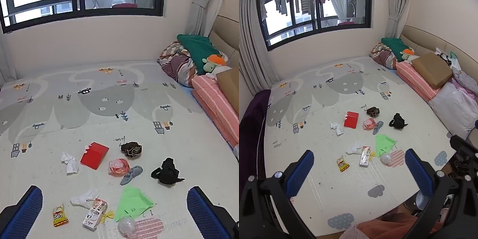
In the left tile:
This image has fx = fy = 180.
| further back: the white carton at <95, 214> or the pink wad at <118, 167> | pink wad |
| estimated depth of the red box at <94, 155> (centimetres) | 83.9 |
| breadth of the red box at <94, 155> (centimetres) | 9.6 |
